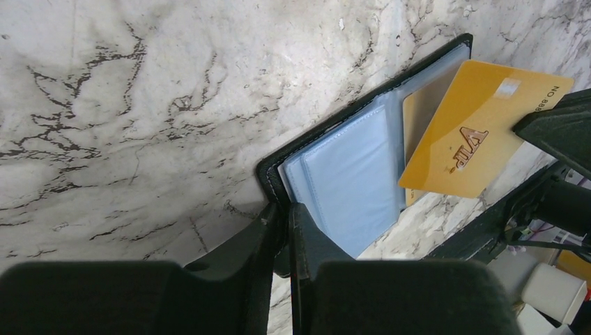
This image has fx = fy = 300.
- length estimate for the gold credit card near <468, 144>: 8.2 centimeters.
